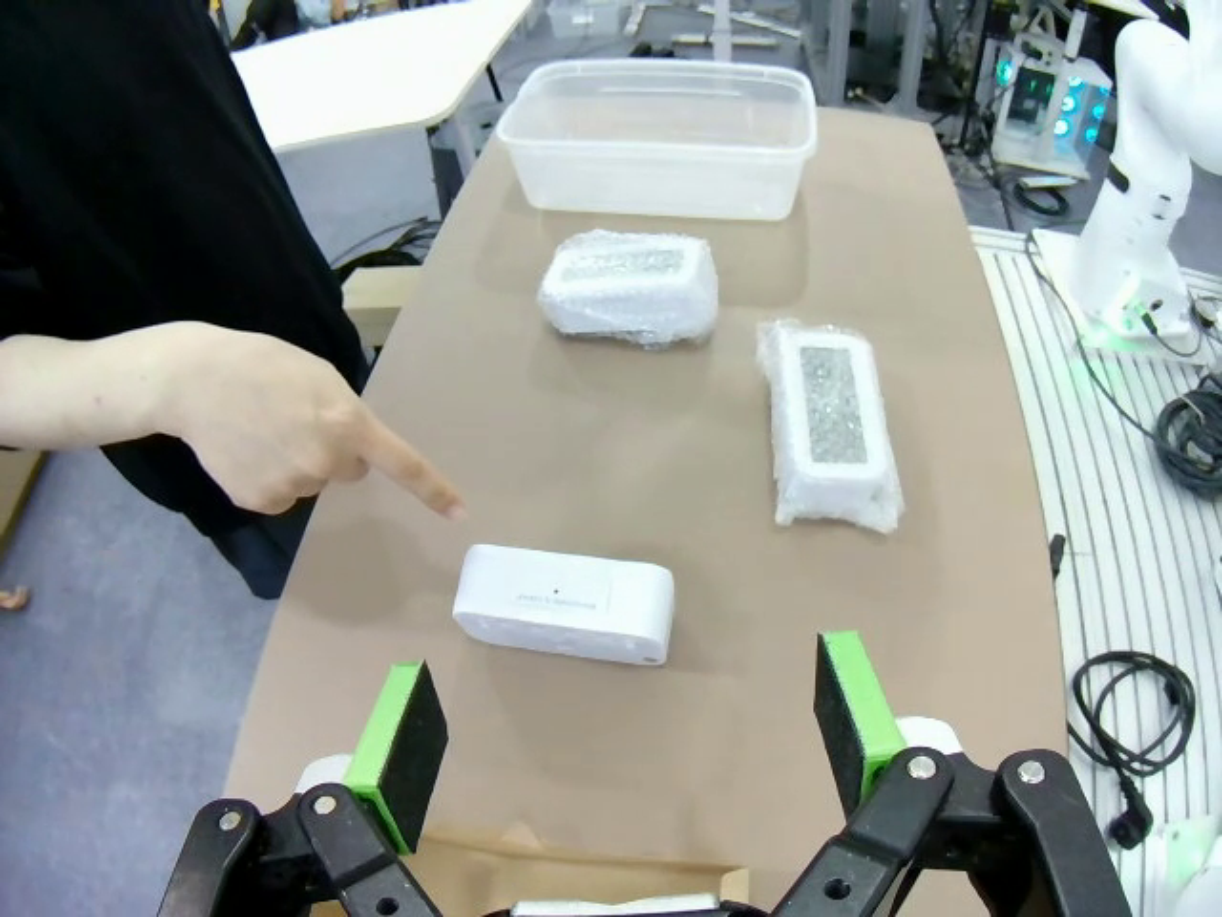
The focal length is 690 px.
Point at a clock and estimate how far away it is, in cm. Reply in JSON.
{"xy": [566, 602], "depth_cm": 40.9}
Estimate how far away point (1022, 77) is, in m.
1.951
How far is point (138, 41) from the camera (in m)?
0.356
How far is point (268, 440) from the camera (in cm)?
32.5
